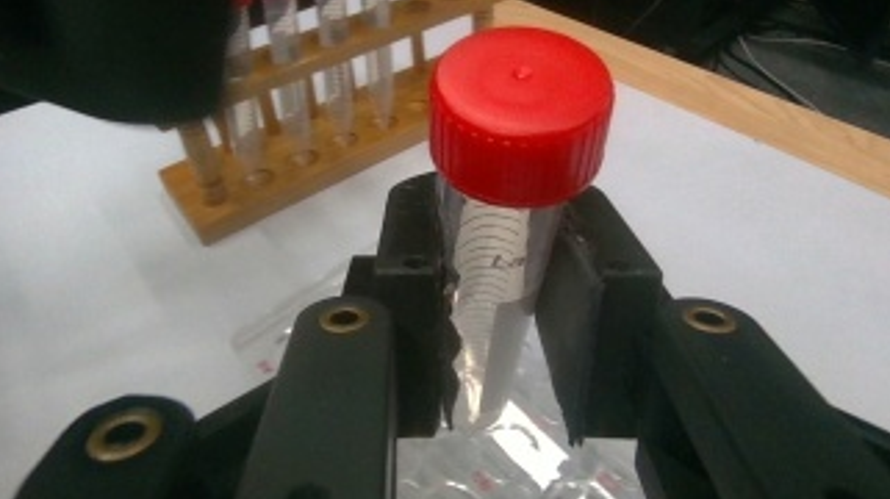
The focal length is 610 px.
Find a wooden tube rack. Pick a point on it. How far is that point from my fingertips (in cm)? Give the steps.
Where the fingertips would meet: pixel (479, 228), depth ≈ 11.2 cm
Wooden tube rack: pixel (223, 200), depth ≈ 34.4 cm
Ahead = object depth - fingertip depth = 34.4 - 11.2 = 23.2 cm
Right of the fingertips ≈ -12.8 cm
Down from the fingertips ≈ -0.2 cm
Straight-line distance = sqrt(ahead^2 + right^2 + down^2) = sqrt(23.2^2 + (-12.8)^2 + (-0.2)^2) = 26.5 cm
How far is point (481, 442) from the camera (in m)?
0.170
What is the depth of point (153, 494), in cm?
4.9
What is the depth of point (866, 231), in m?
0.322
